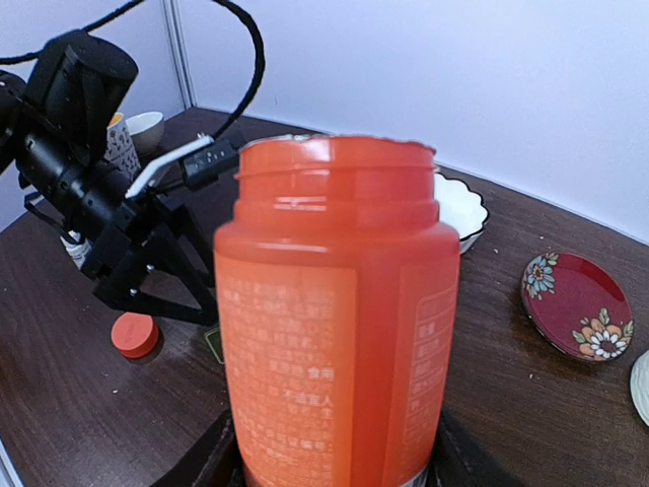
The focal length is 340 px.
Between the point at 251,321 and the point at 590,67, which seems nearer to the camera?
the point at 251,321

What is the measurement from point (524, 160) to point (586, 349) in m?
0.328

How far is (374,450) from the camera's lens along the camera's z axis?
5.7 centimetres

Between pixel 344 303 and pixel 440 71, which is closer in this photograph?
pixel 344 303

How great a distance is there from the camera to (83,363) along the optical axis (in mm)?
292

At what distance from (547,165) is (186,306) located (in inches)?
21.42

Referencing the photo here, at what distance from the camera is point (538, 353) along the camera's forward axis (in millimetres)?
295

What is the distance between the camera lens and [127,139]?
1.651 feet

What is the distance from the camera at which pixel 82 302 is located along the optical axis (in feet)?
1.160

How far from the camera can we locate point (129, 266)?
19.0 cm

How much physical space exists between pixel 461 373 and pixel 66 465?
15.36 inches

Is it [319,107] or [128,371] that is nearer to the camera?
[128,371]

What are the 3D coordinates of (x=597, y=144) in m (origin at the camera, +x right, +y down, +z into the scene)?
(0.411, -0.148, 0.402)

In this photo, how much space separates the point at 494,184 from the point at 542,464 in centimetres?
42.4

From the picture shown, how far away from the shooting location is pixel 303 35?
57.1 centimetres

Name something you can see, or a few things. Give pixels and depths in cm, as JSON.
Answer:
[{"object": "open orange bottle", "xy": [340, 316], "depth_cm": 5.3}, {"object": "red plate", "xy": [577, 305], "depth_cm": 32.4}]

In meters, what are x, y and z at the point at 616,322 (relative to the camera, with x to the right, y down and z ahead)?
(0.335, 0.095, 0.298)

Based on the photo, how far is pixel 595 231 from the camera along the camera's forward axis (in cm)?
42.5
